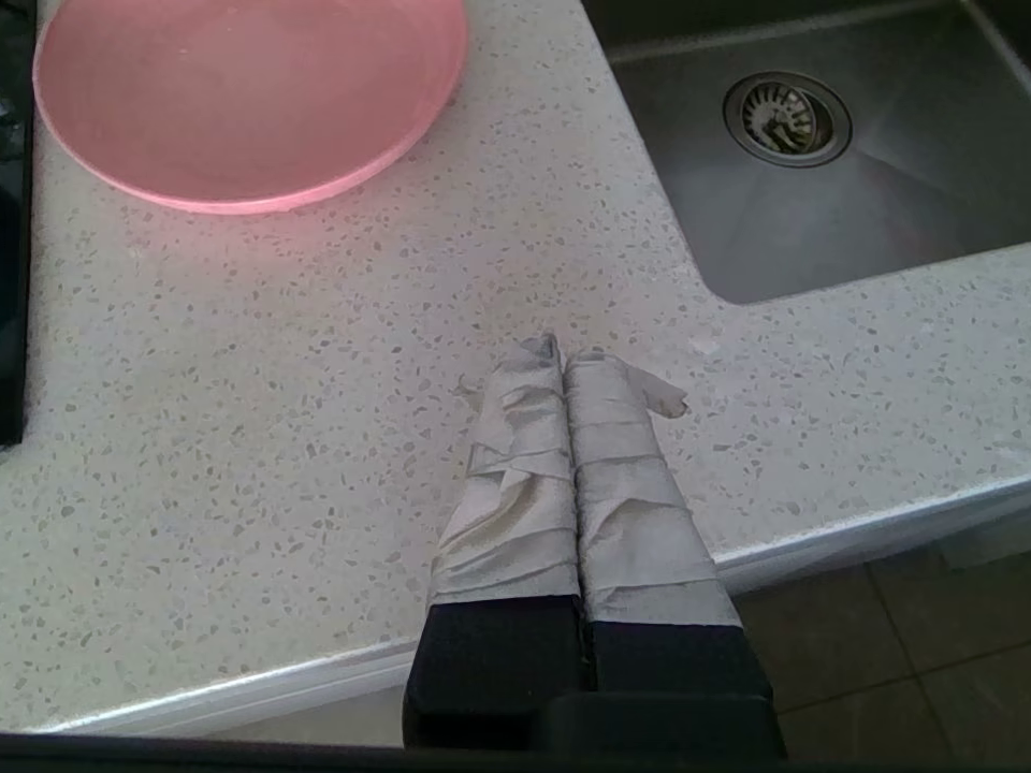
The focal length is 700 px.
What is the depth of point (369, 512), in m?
0.264
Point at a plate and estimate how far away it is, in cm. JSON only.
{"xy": [249, 98], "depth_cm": 34.2}
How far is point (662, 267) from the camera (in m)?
0.315
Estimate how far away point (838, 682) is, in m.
1.009
